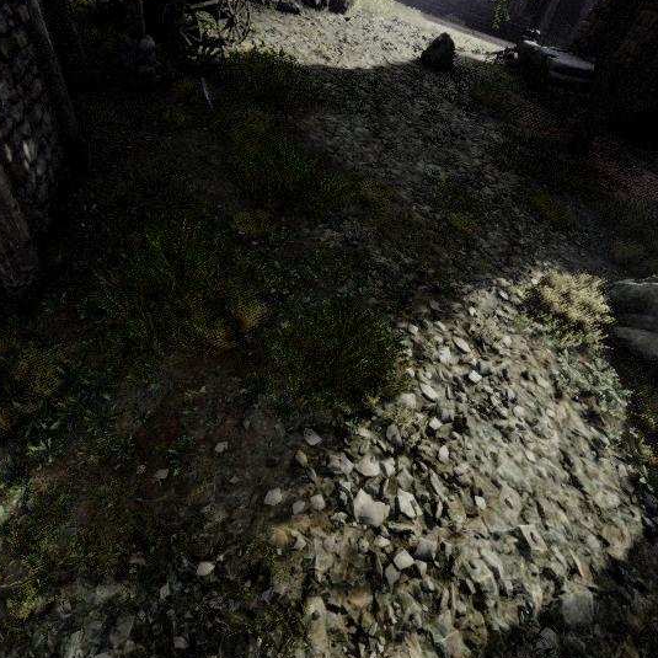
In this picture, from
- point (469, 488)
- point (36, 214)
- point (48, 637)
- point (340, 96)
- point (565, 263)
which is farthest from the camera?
point (340, 96)

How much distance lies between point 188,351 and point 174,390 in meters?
0.45

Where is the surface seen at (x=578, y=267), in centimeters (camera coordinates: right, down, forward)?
(439, -110, 727)

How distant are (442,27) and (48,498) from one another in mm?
24029

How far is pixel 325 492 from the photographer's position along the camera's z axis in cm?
369

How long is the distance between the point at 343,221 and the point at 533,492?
4501mm

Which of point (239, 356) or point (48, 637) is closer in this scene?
point (48, 637)

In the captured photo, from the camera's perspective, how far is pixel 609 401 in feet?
17.6

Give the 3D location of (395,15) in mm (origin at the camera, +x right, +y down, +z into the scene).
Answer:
(3033, -14655, 18230)

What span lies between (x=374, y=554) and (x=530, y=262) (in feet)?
18.3

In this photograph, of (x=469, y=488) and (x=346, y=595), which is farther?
(x=469, y=488)

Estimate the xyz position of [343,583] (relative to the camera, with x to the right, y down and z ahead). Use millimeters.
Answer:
(107, 2110, 3341)

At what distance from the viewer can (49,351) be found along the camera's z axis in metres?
4.11

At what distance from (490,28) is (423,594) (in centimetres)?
2878

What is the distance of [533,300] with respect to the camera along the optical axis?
6267mm

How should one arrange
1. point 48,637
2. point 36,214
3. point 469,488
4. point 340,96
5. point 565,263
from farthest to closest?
point 340,96 > point 565,263 > point 36,214 > point 469,488 > point 48,637

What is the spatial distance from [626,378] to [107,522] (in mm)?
6491

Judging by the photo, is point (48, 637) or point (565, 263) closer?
point (48, 637)

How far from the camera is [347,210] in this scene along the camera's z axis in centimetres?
646

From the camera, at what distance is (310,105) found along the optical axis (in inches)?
354

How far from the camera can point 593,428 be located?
5.04 metres

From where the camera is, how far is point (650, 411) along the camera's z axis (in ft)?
17.1

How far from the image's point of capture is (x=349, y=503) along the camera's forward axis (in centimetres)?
369
